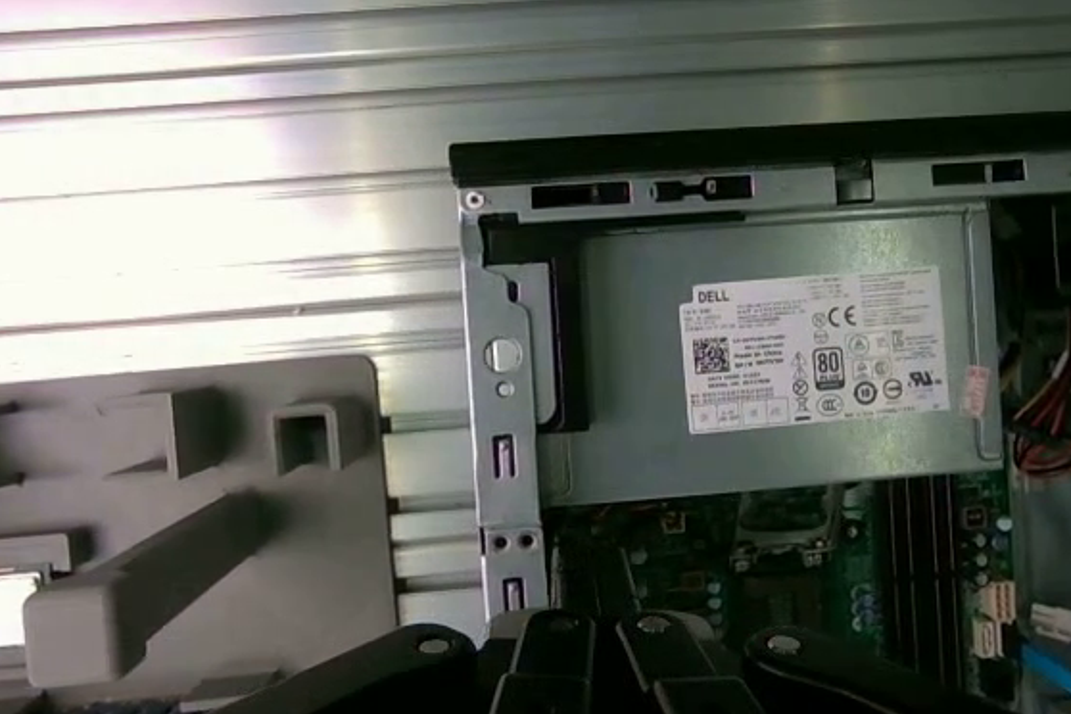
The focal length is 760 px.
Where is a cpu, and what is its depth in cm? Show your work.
Position in the image: (2, 607)
Endpoints: (6, 572), (6, 647)
Apparent span = 647 − 572 = 75 px
True span ≈ 3.5 cm
Depth = focal length × true span ÷ apparent span = 760 × 3.5 ÷ 75 = 35.5 cm
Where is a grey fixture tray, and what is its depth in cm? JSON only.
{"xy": [334, 551], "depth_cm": 36.6}
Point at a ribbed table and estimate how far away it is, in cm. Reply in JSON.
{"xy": [524, 14], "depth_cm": 37.0}
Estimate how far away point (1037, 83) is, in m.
0.379
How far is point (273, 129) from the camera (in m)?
0.368
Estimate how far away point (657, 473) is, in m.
0.218
